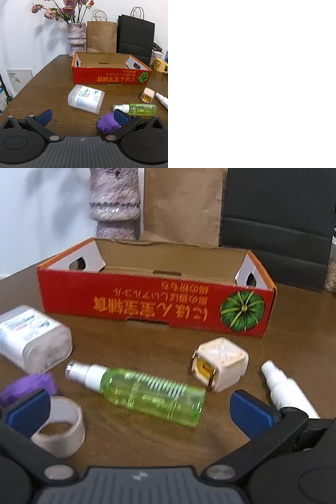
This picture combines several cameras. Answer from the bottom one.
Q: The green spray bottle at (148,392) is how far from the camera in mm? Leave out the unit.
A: 222
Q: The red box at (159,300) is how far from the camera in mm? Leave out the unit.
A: 357
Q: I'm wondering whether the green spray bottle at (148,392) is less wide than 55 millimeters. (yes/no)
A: Yes.
